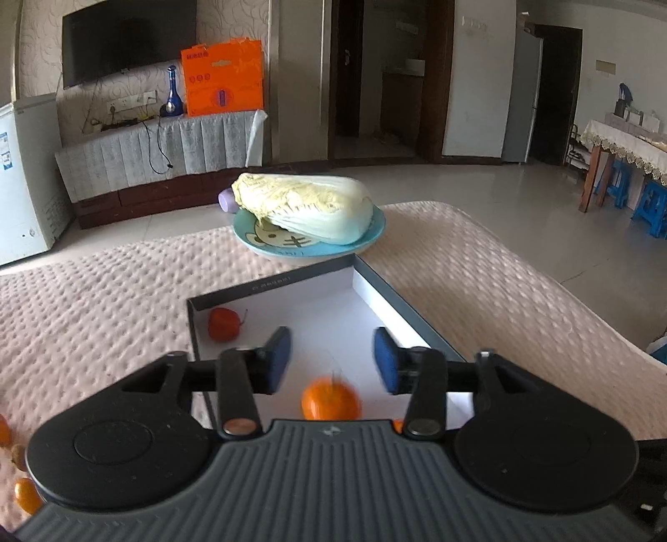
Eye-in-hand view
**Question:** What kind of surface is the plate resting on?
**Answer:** A pale pink quilted cover

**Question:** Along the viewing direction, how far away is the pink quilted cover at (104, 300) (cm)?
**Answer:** Relative to the camera, the pink quilted cover at (104, 300) sits at a depth of 30.0 cm.

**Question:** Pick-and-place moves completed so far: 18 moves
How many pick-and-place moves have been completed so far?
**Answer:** 18 moves

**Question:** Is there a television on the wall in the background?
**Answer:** Yes, there is

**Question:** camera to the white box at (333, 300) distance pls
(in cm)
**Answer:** The depth of the white box at (333, 300) is 31.6 cm.

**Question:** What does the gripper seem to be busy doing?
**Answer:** Moving fruit into or out of a box

